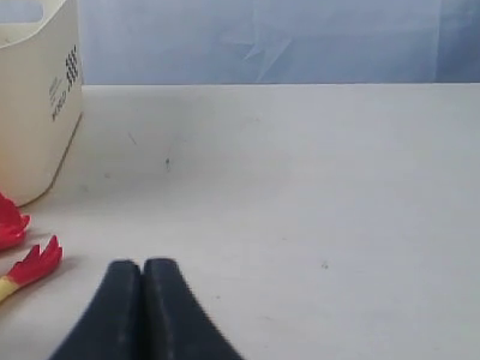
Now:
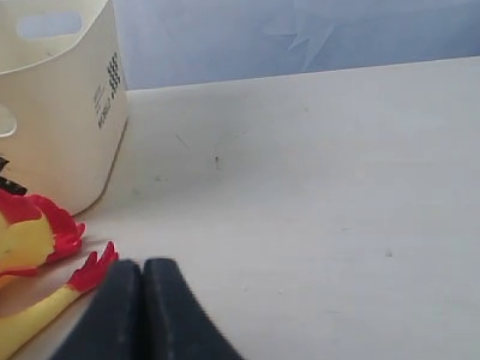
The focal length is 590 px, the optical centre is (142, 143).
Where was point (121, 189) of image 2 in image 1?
[70, 183]
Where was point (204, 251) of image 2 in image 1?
[148, 251]
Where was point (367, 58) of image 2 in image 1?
[319, 75]
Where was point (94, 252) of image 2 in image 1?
[37, 245]
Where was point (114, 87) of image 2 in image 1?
[71, 80]
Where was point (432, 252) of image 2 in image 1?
[365, 267]
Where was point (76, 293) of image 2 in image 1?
[15, 285]
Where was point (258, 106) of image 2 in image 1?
[212, 112]
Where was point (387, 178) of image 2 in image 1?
[328, 192]
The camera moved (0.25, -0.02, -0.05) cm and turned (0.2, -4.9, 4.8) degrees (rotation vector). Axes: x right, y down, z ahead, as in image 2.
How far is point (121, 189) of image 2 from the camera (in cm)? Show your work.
Same point in image 1: (70, 183)
Lens distortion: small
Without the rotation = (70, 183) rotated by (-0.2, 4.9, -4.8) degrees = (124, 189)
Disparity in x = 124 - 121 = 3 px, too small to triangulate
Depth ~ 52.4 cm
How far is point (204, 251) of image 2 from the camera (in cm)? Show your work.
Same point in image 1: (148, 251)
Lens distortion: small
Without the rotation = (148, 251) rotated by (-0.2, 4.9, -4.8) degrees = (208, 251)
Disparity in x = 208 - 204 = 4 px, too small to triangulate
Depth ~ 42.9 cm
